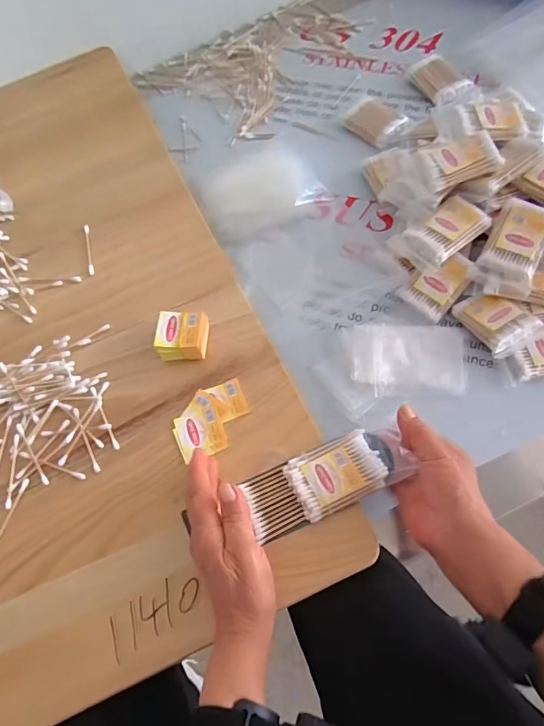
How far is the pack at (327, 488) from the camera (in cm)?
42.0
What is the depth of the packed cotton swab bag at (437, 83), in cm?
63.4
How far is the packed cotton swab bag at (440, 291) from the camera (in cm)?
51.1
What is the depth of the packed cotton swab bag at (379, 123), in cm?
61.9
